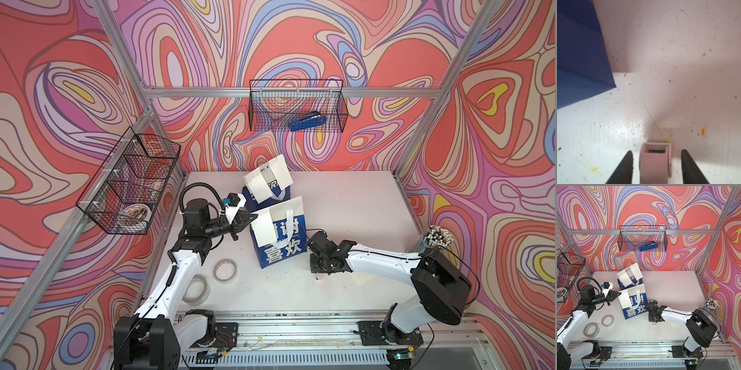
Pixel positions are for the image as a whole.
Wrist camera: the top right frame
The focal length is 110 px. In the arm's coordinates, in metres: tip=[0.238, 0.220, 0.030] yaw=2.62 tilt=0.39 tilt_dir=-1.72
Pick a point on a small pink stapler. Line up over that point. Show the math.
Small pink stapler: at (654, 165)
Going straight down, the gripper lands at: (658, 156)
Gap right in the picture ~ -0.003 m
Gap up in the picture ~ -0.001 m
Picture right, in the arm's axes = (cos(yaw), sin(yaw)) = (cos(2.62), sin(2.62)) = (-0.867, 0.498)
Picture up, in the arm's axes = (-sin(yaw), cos(yaw)) = (-0.498, -0.867)
Move = gap right * picture right + gap up * picture up = -0.003 * (-0.867, 0.498) + (-0.001) * (-0.498, -0.867) = (0.003, -0.001) m
Goal = tip + move = (0.238, 0.220) + (0.003, -0.001) = (0.241, 0.219) m
Length of the move = sqrt(0.003**2 + (-0.001)**2) = 0.003 m
Lined up before the move (within 0.02 m)? 0.003 < 0.02, so yes
